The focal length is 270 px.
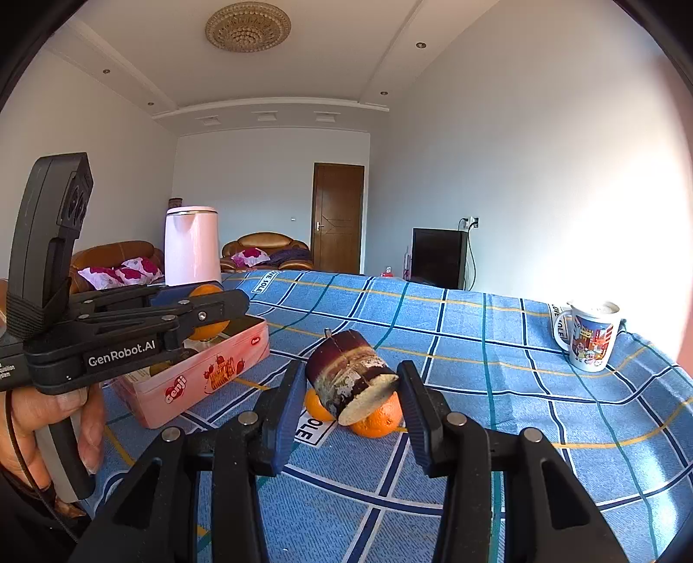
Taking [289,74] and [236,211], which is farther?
[236,211]

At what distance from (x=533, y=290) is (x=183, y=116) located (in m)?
4.81

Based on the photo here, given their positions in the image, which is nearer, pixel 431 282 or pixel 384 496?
pixel 384 496

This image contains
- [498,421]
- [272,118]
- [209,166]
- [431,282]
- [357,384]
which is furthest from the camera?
[209,166]

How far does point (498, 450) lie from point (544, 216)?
142.4 centimetres

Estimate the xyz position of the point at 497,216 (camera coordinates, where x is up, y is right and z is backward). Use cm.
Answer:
(50.5, 91.1, -140.8)

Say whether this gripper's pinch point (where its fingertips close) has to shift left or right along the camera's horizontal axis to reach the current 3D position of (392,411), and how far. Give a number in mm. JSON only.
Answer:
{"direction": "right", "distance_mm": 31}

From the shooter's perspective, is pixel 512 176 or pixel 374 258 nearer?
pixel 512 176

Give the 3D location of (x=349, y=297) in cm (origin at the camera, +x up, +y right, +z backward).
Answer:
(0.2, 0.0, -51.4)

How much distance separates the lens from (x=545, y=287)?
1.06 meters

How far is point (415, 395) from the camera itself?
84mm

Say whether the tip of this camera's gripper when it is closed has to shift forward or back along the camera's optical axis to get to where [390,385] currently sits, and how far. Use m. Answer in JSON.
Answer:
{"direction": "back", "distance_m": 0.028}

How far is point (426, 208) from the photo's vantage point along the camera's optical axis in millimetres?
2358

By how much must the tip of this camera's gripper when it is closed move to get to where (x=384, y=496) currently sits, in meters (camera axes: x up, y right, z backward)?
(-0.094, 0.022, -0.010)

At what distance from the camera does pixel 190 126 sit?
10.439ft

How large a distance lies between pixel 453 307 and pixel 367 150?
4637mm

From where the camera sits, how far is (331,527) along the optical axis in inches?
4.48

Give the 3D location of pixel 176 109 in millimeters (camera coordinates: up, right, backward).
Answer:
(2884, -2655, -2623)

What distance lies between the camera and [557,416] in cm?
19.3

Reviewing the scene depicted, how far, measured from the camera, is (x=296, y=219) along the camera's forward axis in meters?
4.29

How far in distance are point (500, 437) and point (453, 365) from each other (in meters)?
0.27

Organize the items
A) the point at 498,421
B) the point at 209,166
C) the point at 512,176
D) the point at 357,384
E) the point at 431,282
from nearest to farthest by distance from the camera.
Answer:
the point at 357,384
the point at 498,421
the point at 512,176
the point at 431,282
the point at 209,166

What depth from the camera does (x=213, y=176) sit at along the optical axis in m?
3.77

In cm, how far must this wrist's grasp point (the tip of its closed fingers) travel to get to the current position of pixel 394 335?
29.2

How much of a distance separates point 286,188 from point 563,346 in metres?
4.48

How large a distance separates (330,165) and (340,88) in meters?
1.58

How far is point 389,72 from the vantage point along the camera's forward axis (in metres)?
2.17
